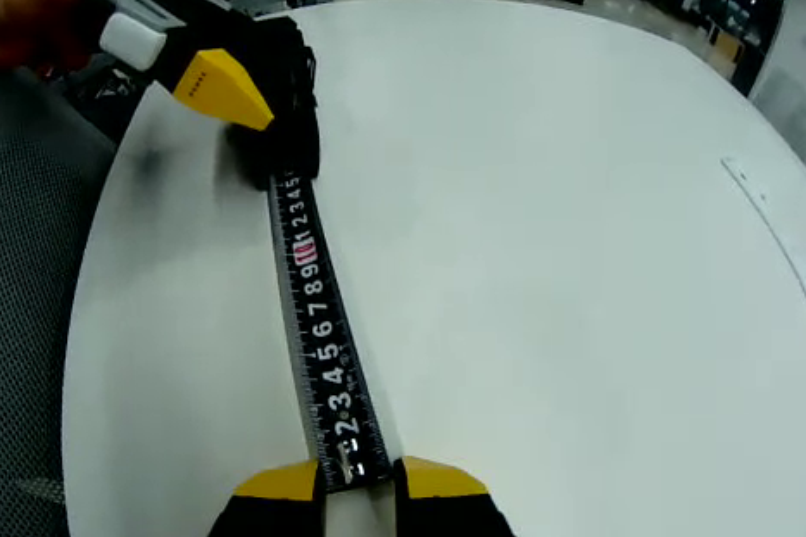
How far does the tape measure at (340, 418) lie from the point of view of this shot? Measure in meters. 0.122 meters
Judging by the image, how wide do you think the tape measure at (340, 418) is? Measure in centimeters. 2.4 centimeters
